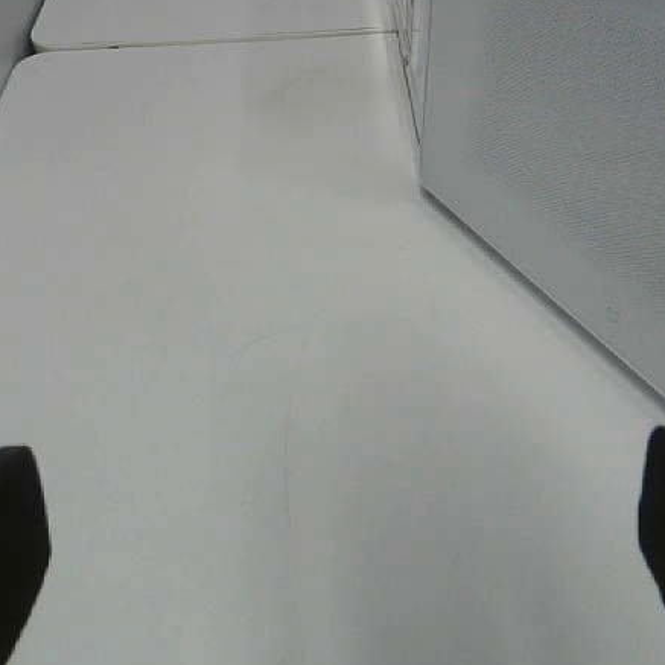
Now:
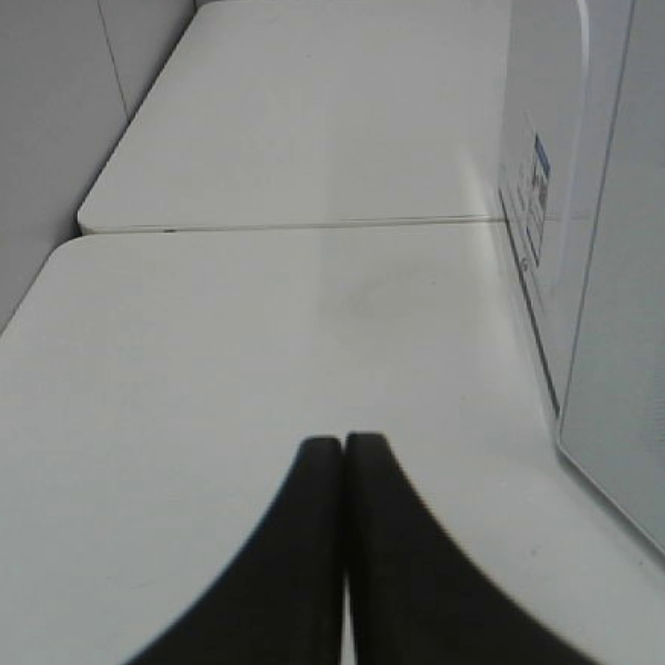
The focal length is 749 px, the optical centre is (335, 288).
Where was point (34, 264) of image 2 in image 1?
[1, 74]
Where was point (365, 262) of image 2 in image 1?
[283, 68]
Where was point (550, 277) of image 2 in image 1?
[416, 60]
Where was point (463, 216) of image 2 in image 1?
[362, 29]
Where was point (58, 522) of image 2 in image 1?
[60, 252]
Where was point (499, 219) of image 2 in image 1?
[391, 31]
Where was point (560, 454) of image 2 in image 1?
[423, 189]
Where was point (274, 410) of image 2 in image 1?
[215, 175]
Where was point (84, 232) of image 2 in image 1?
[38, 50]
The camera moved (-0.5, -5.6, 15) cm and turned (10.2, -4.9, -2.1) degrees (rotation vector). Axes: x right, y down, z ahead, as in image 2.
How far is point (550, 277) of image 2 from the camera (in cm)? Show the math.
In image 1: (416, 60)
Lens distortion: small
Corrected for the turn = (416, 60) rotated by (-10.2, 4.9, 2.1) degrees = (483, 202)
Shift in y = 202 − 277 = -75 px
Pixels from centre = 202 − 288 = -86 px
Depth = (focal length × move down − pixels from centre × move ahead) / shift = (749 × (-5.6) − (-86) × 15) / (-75) = (-4194.4 − (-1290)) / (-75) = -2904.4 / (-75) = 38.7 cm
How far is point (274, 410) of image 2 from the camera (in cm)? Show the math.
In image 1: (215, 175)
Lens distortion: small
Corrected for the turn = (215, 175) rotated by (-10.2, 4.9, 2.1) degrees = (283, 307)
Shift in y = 307 − 410 = -103 px
Pixels from centre = 307 − 288 = 19 px
Depth = (focal length × move down − pixels from centre × move ahead) / shift = (749 × (-5.6) − 19 × 15) / (-103) = (-4194.4 − 285) / (-103) = -4479.4 / (-103) = 43.5 cm
